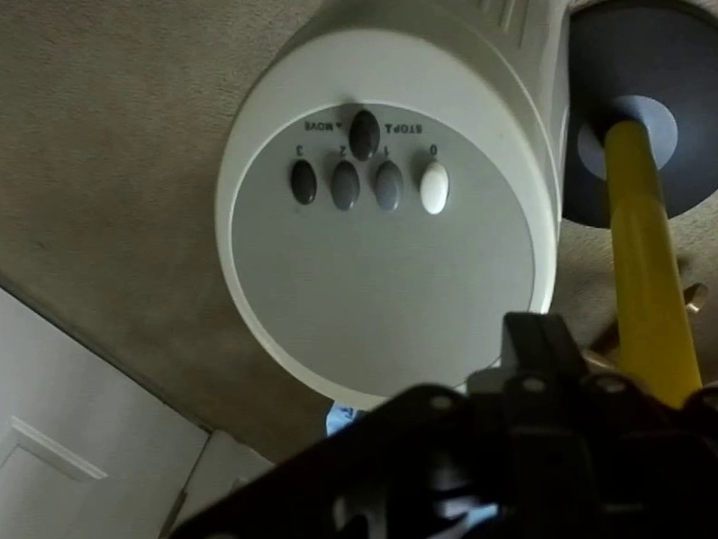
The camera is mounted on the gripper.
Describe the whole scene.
A light-coloured appliance with a round grey panel and a handful of oval buttons stands on a brownish carpet. To its right is a yellow pole in front of a dark round base, and a white panelled surface, possibly a door, is at the lower left. Black gripper parts fill the bottom right of the view.
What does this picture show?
It shows the top of a pale appliance with a round grey control panel and a few oval buttons, standing on a carpet with part of a black gripper in front of it.
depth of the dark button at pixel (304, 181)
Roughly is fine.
That's 26 cm.
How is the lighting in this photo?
Fairly dim, with dark shadows near the bottom.
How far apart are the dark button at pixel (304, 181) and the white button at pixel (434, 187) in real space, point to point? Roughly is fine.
That's roughly 5 cm.
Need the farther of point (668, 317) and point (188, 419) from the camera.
Point (188, 419), I'd say.
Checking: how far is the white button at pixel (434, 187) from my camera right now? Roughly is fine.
24 cm, roughly.
